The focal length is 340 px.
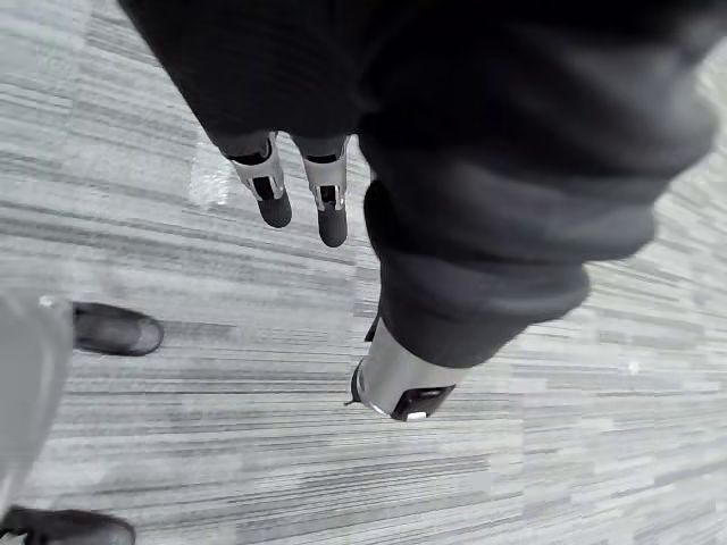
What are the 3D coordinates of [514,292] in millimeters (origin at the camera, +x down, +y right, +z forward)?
(2, 30, 73)

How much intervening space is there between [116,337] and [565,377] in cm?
106.7

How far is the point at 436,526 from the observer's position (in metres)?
0.746

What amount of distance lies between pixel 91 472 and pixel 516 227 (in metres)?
0.658

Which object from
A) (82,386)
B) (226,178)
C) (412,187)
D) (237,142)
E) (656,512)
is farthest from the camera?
(656,512)

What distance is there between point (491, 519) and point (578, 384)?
1.526 ft

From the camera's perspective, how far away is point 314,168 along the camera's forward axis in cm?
16.2

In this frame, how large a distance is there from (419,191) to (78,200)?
63.2cm

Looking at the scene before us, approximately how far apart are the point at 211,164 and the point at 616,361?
127.5 cm

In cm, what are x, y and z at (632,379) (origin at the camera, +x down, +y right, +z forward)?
(31.6, 87.1, 115.4)

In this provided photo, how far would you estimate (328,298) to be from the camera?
2.198 ft

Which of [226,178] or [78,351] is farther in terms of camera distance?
[226,178]

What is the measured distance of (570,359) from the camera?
1.012 m

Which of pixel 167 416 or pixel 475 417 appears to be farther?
pixel 475 417

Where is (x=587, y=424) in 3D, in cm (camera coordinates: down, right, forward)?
(41.0, 63.8, 102.0)

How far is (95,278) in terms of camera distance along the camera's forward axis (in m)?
0.507

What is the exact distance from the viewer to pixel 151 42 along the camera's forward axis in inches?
2.75

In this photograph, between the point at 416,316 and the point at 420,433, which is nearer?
the point at 416,316

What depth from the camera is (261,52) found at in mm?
69

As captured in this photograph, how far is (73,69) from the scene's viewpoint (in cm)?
51.4

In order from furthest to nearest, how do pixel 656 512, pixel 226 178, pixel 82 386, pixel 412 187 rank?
pixel 656 512, pixel 226 178, pixel 82 386, pixel 412 187

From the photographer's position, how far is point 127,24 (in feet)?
1.811

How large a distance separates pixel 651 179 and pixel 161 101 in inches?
27.62
